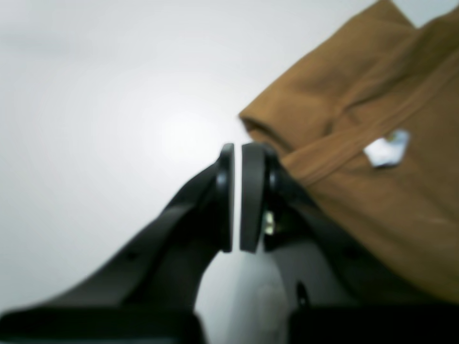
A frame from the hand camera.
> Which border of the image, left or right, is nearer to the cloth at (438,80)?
right
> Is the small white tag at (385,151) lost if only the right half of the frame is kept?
no
